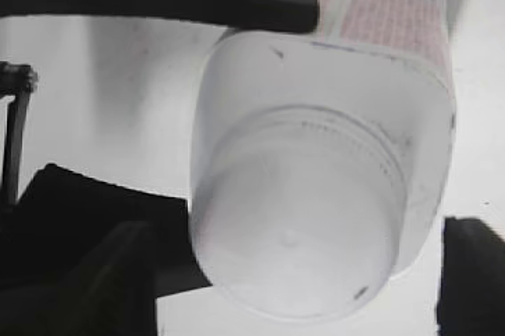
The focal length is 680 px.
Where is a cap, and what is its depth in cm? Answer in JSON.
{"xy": [295, 239], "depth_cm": 11.9}
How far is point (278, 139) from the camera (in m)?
0.121
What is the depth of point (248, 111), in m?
0.132
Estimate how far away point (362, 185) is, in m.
0.118
